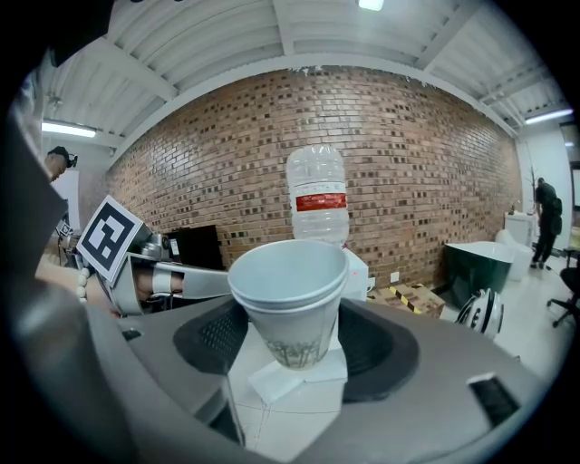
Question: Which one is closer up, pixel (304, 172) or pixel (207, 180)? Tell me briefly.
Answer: I'd say pixel (304, 172).

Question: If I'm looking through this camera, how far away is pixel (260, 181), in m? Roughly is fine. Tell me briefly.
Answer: Roughly 1.00 m.

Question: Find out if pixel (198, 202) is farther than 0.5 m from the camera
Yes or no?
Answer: Yes.

